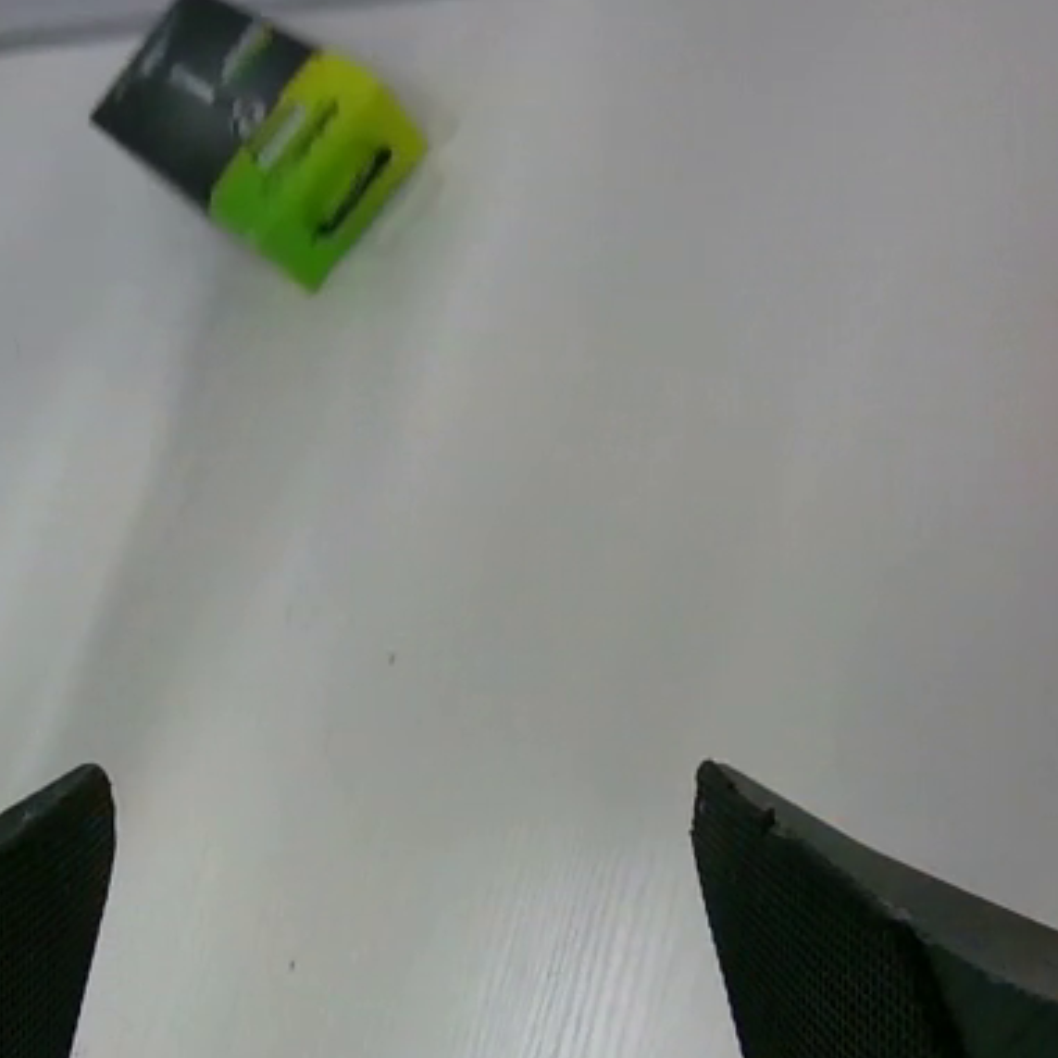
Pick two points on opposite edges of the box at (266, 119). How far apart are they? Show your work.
True span ≈ 9.7 cm
Edges: (200, 205), (321, 49)
Apparent span = √((321 - 200)² + (205 - 49)²) = 197 px
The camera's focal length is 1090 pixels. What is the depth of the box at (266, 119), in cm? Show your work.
Depth = focal length × true span / apparent span = 1090 × 9.7 / 197 = 53.7 cm
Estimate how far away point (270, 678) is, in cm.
51.0
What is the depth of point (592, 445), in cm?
45.9
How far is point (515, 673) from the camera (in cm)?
44.8
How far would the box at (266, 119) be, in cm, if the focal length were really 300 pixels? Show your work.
Depth = focal length × true span / apparent span = 300 × 9.7 / 197 = 14.8 cm
